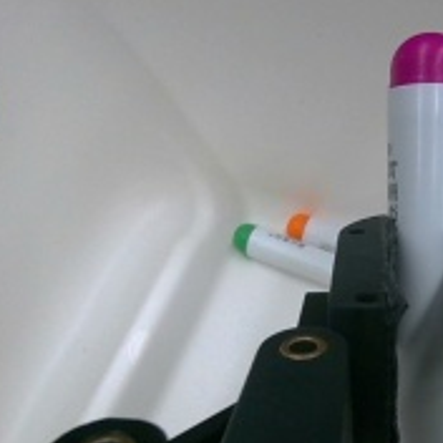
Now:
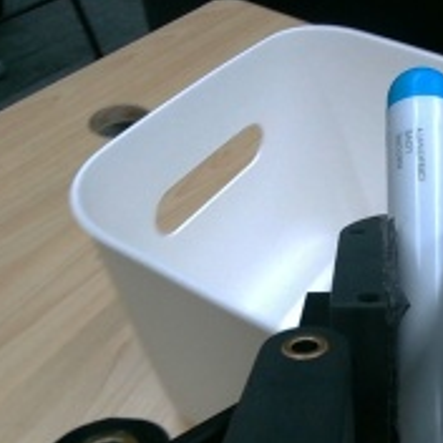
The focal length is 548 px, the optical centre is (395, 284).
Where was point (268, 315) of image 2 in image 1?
[99, 340]
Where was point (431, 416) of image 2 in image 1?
moved
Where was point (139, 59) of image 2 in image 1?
out of view
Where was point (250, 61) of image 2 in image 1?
out of view
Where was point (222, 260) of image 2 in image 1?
out of view
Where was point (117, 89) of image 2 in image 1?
out of view
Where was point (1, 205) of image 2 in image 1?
out of view
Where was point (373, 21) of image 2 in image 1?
out of view
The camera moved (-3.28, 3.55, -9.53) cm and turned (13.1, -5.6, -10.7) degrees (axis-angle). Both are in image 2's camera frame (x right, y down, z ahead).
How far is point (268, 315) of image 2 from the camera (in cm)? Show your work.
In image 1: (99, 340)
Lens distortion: small
Without the rotation = (99, 340) rotated by (-13.1, 5.6, 10.7) degrees = (138, 413)
Shift in x = 138 - 268 = -130 px
Pixels from centre = 138 - 395 = -257 px
Depth = (focal length * move right - pixels from centre * move ahead) / shift = (548 * (-3.28) - (-257) * (-9.53)) / (-130) = (-1797.44 - 2449.21) / (-130) = -4246.65 / (-130) = 32.7 cm
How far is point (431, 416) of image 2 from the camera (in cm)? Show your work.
In image 1: it moved, so can't triangulate
Depth: about 10.1 cm
